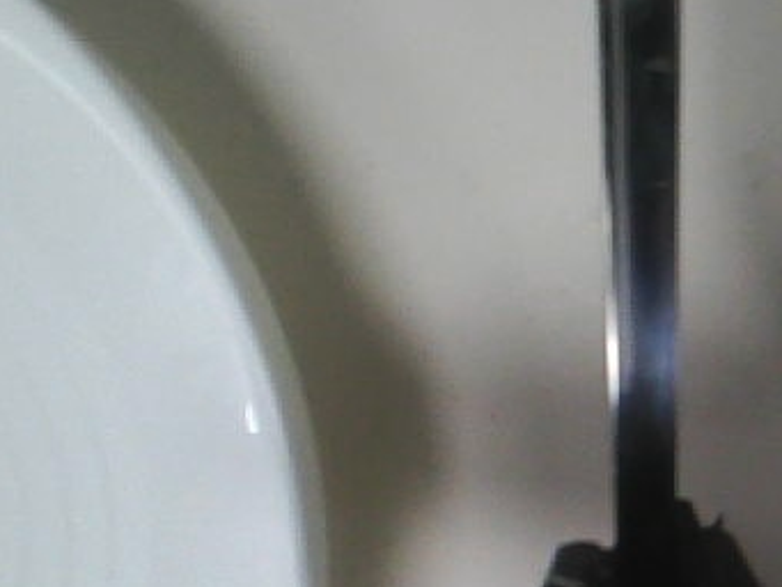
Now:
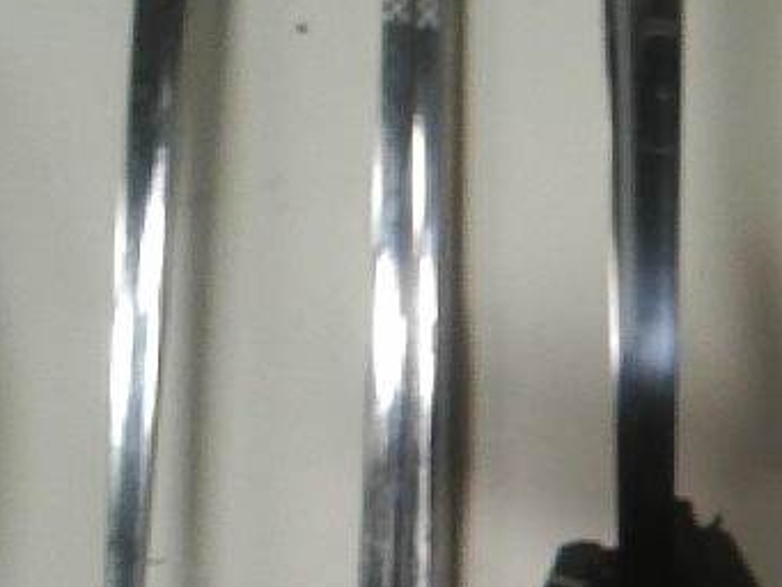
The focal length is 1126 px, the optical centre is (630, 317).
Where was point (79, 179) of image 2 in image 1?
[514, 185]
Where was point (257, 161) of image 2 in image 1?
[725, 140]
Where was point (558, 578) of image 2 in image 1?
on the gripper
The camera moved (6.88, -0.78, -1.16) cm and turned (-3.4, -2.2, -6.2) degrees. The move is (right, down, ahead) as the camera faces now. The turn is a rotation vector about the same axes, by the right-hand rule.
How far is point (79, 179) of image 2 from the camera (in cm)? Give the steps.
Same point in image 1: (514, 185)
Lens distortion: small
With the camera's turn undone = (514, 185) rotated by (3.4, 2.2, 6.2) degrees = (575, 108)
Shift in x = 575 - 79 = 496 px
Pixels from centre = 575 - 630 = -55 px
Depth = (focal length × move right - pixels from centre × move ahead) / shift = (1126 × 6.88 - (-55) × (-1.16)) / 496 = (7746.88 - 63.8) / 496 = 7683.08 / 496 = 15.5 cm
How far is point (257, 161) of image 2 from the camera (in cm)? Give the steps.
Same point in image 1: (725, 140)
Lens distortion: small
With the camera's turn undone = (725, 140) rotated by (3.4, 2.2, 6.2) degrees = (792, 84)
Shift in x = 792 - 257 = 535 px
Pixels from centre = 792 - 630 = 162 px
Depth = (focal length × move right - pixels from centre × move ahead) / shift = (1126 × 6.88 - 162 × (-1.16)) / 535 = (7746.88 - (-187.92)) / 535 = 7934.8 / 535 = 14.8 cm
